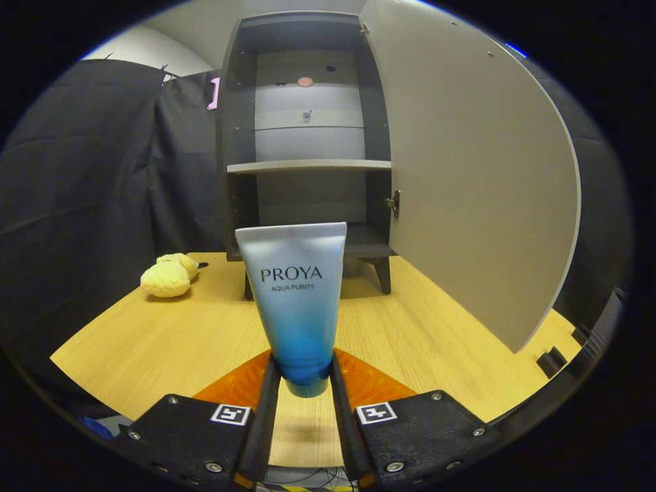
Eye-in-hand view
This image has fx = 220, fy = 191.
Let me check the distance from the shelf at (309, 165) to the blue-and-white cosmetic tube at (296, 301). [centimetres]
Answer:
approx. 34.4 cm
Find the real distance, not the image one, between the dark cabinet at (305, 137) and the wooden table at (165, 342). [centimetres]
Answer:
approx. 71.0 cm
Say how far point (400, 262) is from the yellow plush toy at (169, 275). [centimetres]
Answer:
approx. 69.3 cm
What distance separates point (465, 154) from point (232, 406), in centimetres?
Answer:
approx. 31.0 cm
how far behind the shelf at (309, 165), depth-wise, is the yellow plush toy at (169, 275), in centimetres?
Answer:
approx. 6.7 cm
What distance separates point (326, 92) from point (296, 155), in centimetres?
Answer:
approx. 28.9 cm
Looking at this photo, what's the depth of point (326, 92), in centimetres?
Answer:
approx. 57.6 cm
Report the depth value at the wooden table at (165, 342). [centimetres]
Answer:
approx. 28.7 cm
